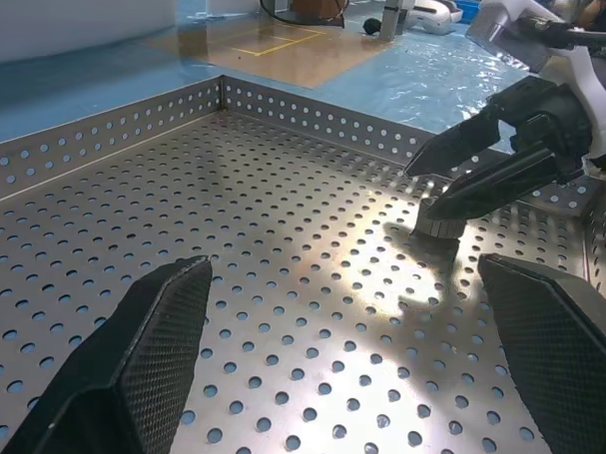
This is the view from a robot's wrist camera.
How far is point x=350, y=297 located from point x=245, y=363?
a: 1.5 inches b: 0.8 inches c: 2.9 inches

c

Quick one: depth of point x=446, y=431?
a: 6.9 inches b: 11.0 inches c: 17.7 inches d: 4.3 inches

a

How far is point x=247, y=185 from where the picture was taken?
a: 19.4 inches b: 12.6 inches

b

